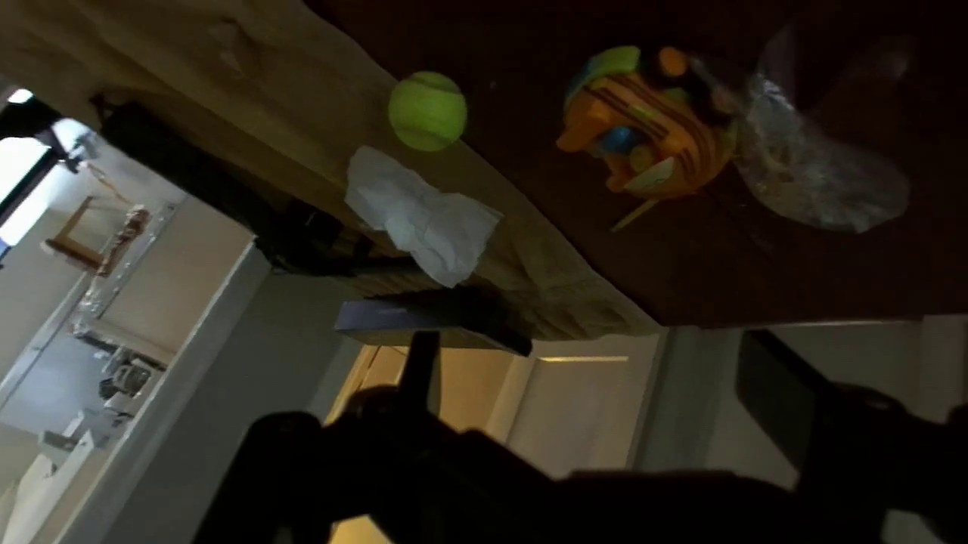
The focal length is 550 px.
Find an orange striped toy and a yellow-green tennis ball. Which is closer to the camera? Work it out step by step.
Orange striped toy: at (650, 125), depth ≈ 35.4 cm
Yellow-green tennis ball: at (429, 110), depth ≈ 42.6 cm
Comparison: 35.4 < 42.6
Answer: orange striped toy
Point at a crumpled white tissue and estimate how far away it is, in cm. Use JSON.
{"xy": [423, 215], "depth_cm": 59.4}
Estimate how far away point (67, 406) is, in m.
3.624
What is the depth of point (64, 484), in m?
2.432
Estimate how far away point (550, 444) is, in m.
2.334
